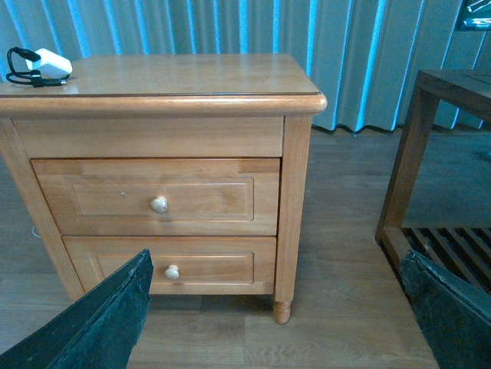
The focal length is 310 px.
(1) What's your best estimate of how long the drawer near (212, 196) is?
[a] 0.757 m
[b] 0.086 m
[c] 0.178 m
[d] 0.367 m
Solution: d
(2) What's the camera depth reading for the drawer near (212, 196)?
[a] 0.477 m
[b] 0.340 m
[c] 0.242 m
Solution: a
